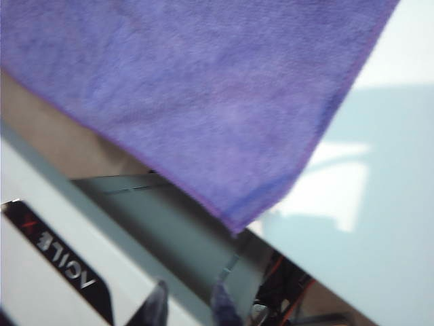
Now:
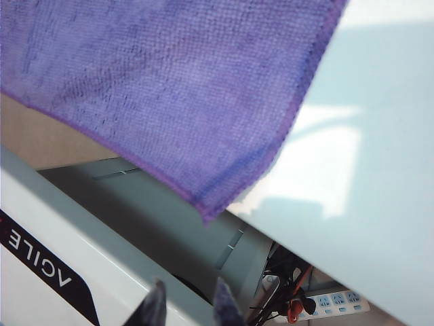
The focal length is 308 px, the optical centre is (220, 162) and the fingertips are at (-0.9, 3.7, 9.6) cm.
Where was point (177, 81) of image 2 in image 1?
[218, 118]
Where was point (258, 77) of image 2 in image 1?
[284, 121]
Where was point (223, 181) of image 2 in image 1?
[248, 202]
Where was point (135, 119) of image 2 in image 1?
[178, 144]
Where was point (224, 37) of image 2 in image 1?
[261, 89]
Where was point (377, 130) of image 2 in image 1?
[381, 168]
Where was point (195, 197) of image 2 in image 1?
[223, 214]
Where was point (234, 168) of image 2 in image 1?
[258, 192]
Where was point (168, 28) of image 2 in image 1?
[218, 78]
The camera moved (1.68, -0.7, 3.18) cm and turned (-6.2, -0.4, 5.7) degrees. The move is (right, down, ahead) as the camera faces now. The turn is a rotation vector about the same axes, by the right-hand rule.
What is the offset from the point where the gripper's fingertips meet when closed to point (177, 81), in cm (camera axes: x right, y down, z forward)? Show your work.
Same point in image 1: (218, 118)
Lens distortion: small
With the camera's turn undone = (218, 118) rotated by (6.2, 0.4, -5.7) degrees = (214, 84)
Shift in x = 214 - 177 = 37 px
Pixels from centre = 214 - 220 = -6 px
Depth = (focal length * move right - pixels from centre * move ahead) / shift = (308 * 1.68 - (-6) * 3.18) / 37 = (517.44 - (-19.08)) / 37 = 536.52 / 37 = 14.5 cm
Right of the camera = (x - centre x) * depth / focal length = (177 - 220) * 14.5 / 308 = -2.0 cm
Down from the camera = (y - centre y) * depth / focal length = (81 - 162) * 14.5 / 308 = -3.8 cm
From the fingertips = (right, down, depth) - fingertips = (-2.0, -3.8, 14.5) - (-0.9, 3.7, 9.6) = (-1.1, -7.5, 4.9) cm
Would closing now pinch that exact spot? no
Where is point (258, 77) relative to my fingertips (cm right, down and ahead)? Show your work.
Same point in image 1: (284, 121)
Lens distortion: small
With the camera's turn undone = (284, 121) rotated by (6.2, 0.4, -5.7) degrees = (281, 80)
Shift in x = 281 - 258 = 23 px
Pixels from centre = 281 - 220 = 61 px
Depth = (focal length * move right - pixels from centre * move ahead) / shift = (308 * 1.68 - 61 * 3.18) / 23 = (517.44 - 193.98) / 23 = 323.46 / 23 = 14.1 cm
Right of the camera = (x - centre x) * depth / focal length = (258 - 220) * 14.1 / 308 = 1.7 cm
Down from the camera = (y - centre y) * depth / focal length = (77 - 162) * 14.1 / 308 = -3.9 cm
From the fingertips = (right, down, depth) - fingertips = (1.7, -3.9, 14.1) - (-0.9, 3.7, 9.6) = (2.6, -7.6, 4.5) cm
Would closing now pinch that exact spot? no
